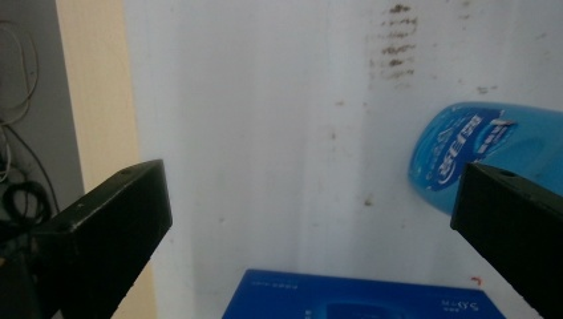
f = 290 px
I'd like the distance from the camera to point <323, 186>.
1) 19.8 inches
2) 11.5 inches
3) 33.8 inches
2
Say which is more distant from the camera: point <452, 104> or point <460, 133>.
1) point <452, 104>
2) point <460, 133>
1
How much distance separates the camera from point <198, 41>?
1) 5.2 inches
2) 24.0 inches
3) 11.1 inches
3
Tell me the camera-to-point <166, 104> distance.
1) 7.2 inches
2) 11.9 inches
2
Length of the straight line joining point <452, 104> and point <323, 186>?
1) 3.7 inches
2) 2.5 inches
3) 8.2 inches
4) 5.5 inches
4
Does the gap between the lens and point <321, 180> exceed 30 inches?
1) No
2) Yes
1
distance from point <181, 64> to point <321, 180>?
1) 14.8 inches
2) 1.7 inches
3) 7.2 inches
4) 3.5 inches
3
